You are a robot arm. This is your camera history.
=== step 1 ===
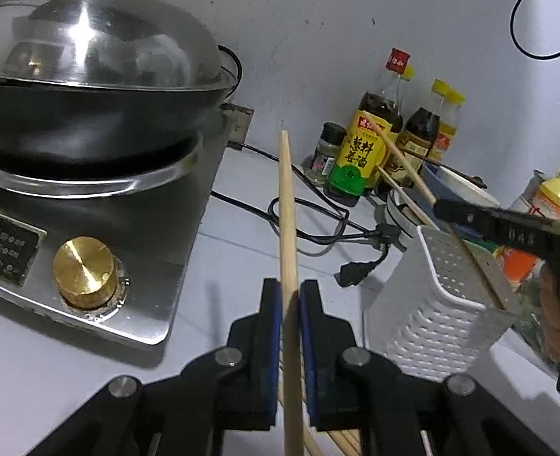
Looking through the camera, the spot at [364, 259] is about 43.8 cm away.
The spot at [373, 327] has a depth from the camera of 30.7 cm.
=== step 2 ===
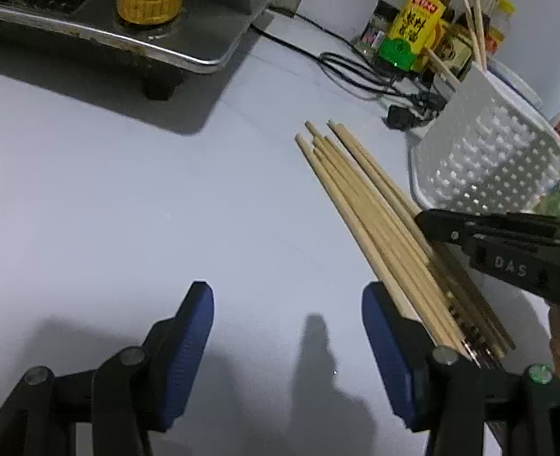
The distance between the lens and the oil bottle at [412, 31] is 42.6 cm.
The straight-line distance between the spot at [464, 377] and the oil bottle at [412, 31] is 51.5 cm.
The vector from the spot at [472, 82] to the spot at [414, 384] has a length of 25.4 cm.
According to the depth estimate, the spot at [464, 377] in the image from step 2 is 6.6 cm from the camera.
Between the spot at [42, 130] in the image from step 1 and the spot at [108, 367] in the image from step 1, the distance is 17.3 cm.
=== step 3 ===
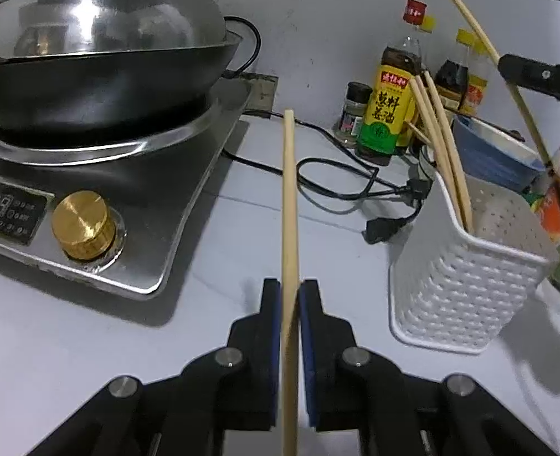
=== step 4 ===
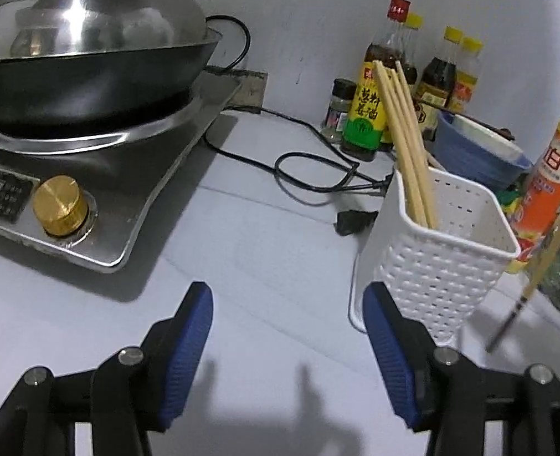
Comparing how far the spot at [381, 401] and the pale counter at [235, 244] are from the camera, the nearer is the spot at [381, 401].
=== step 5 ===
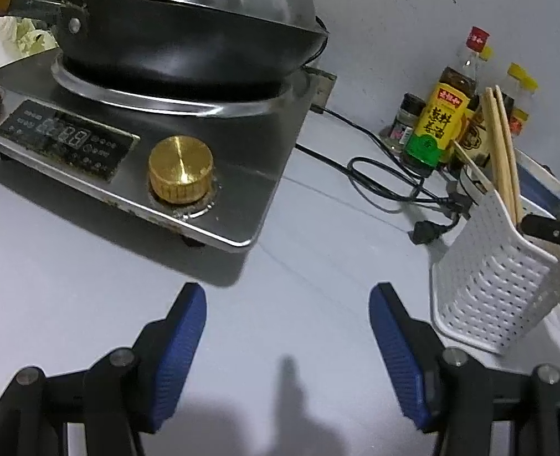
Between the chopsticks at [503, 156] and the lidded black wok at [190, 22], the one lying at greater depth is the chopsticks.
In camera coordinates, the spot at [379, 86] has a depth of 56.5 cm.
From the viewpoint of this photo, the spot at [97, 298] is 20.4 cm away.
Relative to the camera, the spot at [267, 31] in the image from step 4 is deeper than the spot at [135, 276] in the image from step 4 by 24.6 cm.
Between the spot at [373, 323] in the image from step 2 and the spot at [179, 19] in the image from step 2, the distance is 18.4 cm.
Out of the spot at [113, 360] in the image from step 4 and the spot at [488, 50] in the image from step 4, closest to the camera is the spot at [113, 360] in the image from step 4.
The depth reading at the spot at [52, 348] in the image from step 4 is 20.2 cm.
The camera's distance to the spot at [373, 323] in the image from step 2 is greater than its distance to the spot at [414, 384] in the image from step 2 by 3.3 cm.
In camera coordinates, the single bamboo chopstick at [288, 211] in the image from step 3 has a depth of 15.2 cm.
